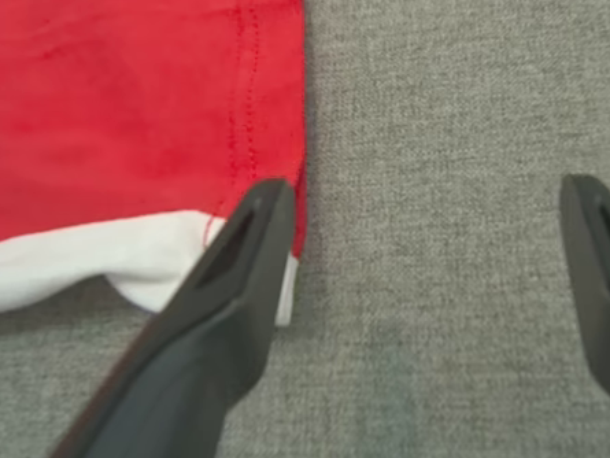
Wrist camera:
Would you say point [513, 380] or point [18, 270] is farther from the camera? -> point [18, 270]
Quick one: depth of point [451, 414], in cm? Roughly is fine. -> approx. 12 centimeters
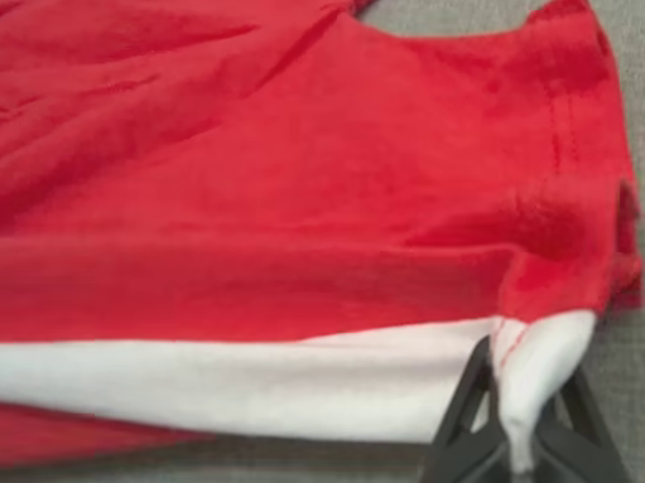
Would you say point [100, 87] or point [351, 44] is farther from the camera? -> point [100, 87]
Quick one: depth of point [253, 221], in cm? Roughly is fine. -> approx. 17 centimeters
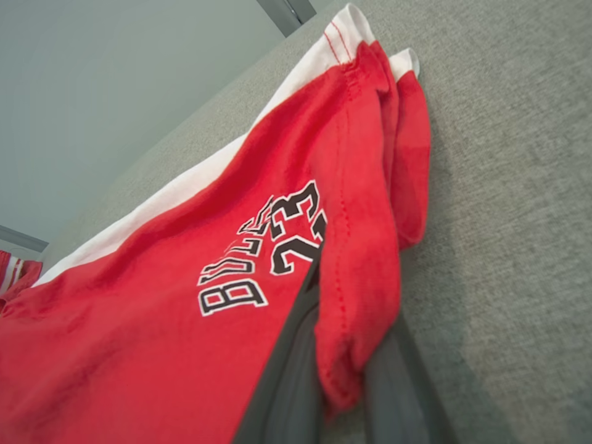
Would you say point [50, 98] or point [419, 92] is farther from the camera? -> point [50, 98]
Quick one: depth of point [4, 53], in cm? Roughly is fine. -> approx. 51 centimeters
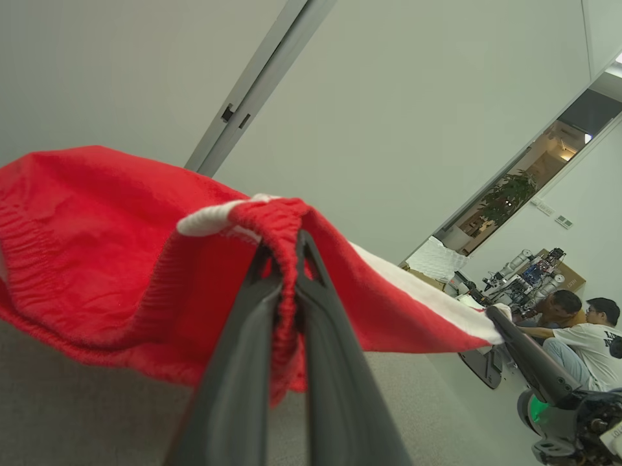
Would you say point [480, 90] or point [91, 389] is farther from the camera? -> point [480, 90]
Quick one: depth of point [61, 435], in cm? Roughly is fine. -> approx. 15 centimeters
